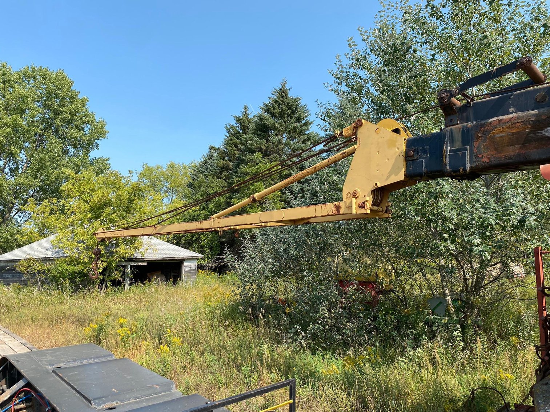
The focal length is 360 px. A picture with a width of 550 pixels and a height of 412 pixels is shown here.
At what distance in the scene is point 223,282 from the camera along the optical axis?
1919cm

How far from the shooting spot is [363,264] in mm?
7645

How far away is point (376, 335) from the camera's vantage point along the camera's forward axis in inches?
281

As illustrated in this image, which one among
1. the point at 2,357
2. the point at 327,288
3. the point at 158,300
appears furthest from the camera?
the point at 158,300

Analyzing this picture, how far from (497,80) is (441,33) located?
1.47 m

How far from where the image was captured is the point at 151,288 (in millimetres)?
16594

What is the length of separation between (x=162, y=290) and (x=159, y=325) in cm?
696

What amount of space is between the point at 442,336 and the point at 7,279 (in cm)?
2178

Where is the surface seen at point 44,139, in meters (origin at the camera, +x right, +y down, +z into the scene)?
(-19.43, -5.59, 30.64)

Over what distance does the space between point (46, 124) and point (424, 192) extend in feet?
109

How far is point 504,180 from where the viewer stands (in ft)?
22.0

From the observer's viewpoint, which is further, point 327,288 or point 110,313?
point 110,313

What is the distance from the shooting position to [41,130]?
3005 cm

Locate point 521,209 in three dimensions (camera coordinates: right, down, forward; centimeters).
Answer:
(378, 5, 556)

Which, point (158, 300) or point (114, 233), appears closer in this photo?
point (114, 233)

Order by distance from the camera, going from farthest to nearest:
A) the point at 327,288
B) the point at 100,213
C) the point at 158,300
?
the point at 100,213
the point at 158,300
the point at 327,288

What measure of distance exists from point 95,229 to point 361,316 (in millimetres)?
12508

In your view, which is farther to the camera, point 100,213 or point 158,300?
point 100,213

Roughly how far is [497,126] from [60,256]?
1798 cm

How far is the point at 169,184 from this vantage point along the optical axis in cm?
4966

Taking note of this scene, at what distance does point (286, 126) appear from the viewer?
1123 inches

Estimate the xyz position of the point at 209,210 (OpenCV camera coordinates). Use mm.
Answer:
(-5286, 382, 29312)

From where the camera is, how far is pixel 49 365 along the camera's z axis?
13.0 feet
